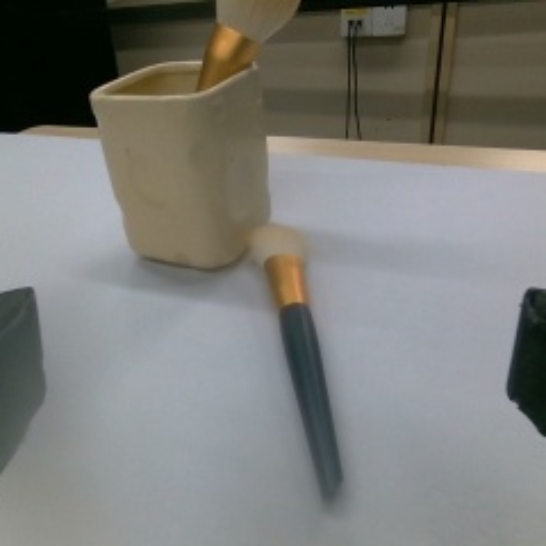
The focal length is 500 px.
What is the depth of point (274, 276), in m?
0.276
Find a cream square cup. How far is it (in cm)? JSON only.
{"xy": [183, 137], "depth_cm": 25.6}
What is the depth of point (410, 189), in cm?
37.2
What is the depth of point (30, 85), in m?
1.171
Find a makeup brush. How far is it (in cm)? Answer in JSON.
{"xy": [276, 244], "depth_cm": 29.2}
